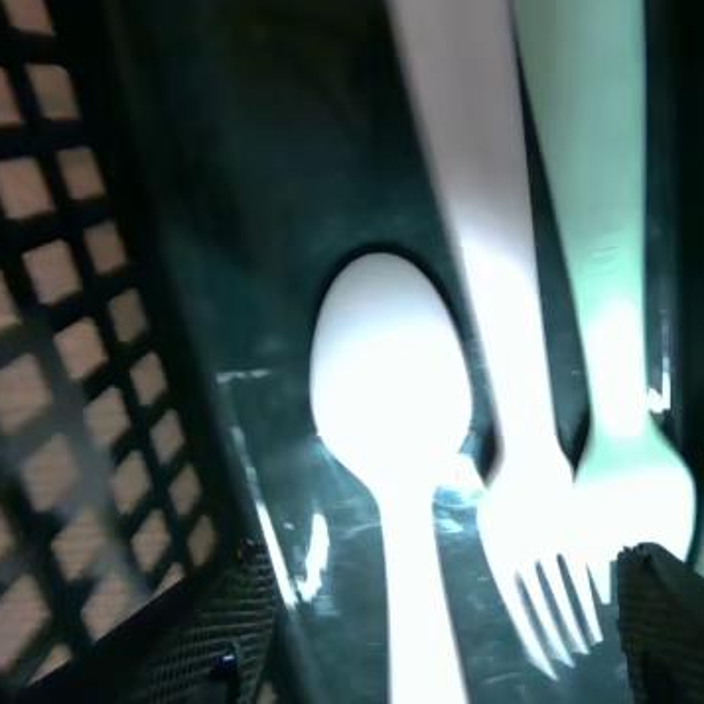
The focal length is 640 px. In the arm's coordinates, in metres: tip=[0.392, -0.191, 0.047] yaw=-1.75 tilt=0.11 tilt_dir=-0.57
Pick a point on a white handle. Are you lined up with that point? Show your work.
White handle: at (454, 34)
Spot straight below the gripper: (420, 423)
Error right in the picture ≈ 0.006 m
Error up in the picture ≈ 0.078 m
Picture right, in the arm's axes = (cos(yaw), sin(yaw)) = (cos(-1.75), sin(-1.75)) = (-0.178, -0.984)
Picture up, in the arm's axes = (-sin(yaw), cos(yaw)) = (0.984, -0.178)
Move = error right × picture right + error up × picture up = 0.006 × (-0.178, -0.984) + 0.078 × (0.984, -0.178) = (0.076, -0.020) m
Target = tip + move = (0.392, -0.191) + (0.076, -0.020) = (0.468, -0.211) m
Length of the move = √(0.076² + (-0.020)²) = 0.079 m
Lined up (within 0.02 m)? 0.079 ≥ 0.02, so no
